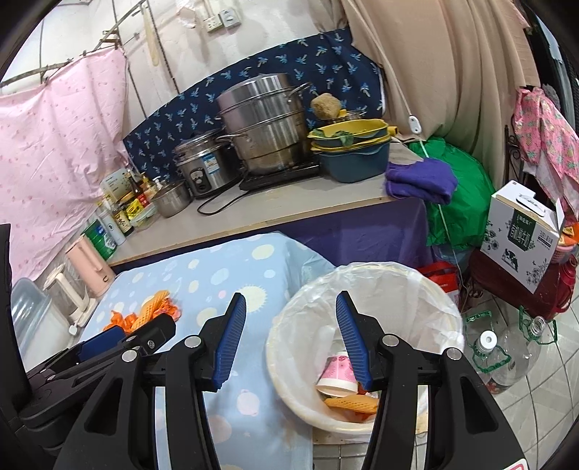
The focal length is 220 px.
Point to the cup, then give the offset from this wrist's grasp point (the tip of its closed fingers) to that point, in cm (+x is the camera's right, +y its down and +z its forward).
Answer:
(337,372), offset (8.5, 20.6, 23.4)

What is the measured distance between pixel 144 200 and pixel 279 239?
948 millimetres

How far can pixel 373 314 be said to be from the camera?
1.236ft

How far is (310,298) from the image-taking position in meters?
0.34

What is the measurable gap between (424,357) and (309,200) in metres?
0.53

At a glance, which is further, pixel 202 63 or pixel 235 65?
pixel 202 63

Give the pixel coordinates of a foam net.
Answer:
(349, 401)

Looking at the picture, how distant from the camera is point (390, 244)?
2.197 feet

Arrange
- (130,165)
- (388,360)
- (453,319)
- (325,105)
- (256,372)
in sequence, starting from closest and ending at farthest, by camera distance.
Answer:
(388,360)
(453,319)
(256,372)
(325,105)
(130,165)

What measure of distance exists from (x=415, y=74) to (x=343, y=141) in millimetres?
533

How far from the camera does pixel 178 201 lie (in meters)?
0.88

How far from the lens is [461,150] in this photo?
739 millimetres

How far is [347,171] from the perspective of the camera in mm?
561

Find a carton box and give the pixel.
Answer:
[521, 231]

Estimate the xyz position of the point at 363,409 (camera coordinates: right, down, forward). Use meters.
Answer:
(0.111, 0.258, 0.263)

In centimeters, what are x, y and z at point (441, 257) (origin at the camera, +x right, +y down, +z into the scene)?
(54.4, 5.4, 68.1)

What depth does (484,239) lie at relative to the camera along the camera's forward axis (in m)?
0.54

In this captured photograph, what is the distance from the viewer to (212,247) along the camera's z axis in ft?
1.93

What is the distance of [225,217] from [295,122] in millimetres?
373

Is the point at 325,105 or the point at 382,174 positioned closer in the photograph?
the point at 382,174
